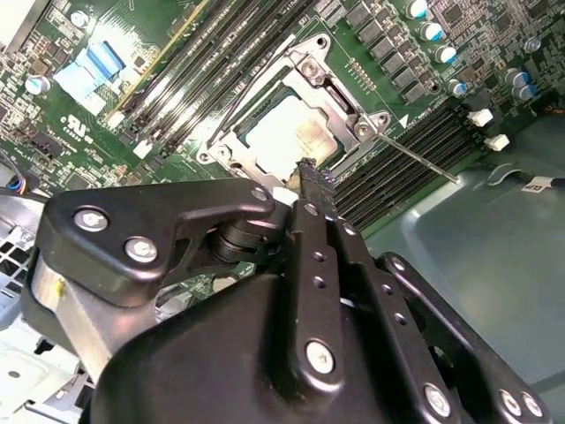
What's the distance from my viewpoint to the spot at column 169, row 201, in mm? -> approximately 90 millimeters
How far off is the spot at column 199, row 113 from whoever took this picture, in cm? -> approximately 19.9 centimeters
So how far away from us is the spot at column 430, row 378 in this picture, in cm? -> approximately 6.9 centimeters
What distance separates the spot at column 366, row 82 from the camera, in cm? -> approximately 19.3 centimeters
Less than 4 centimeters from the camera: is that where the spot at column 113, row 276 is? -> no
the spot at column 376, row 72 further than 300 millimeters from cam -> no
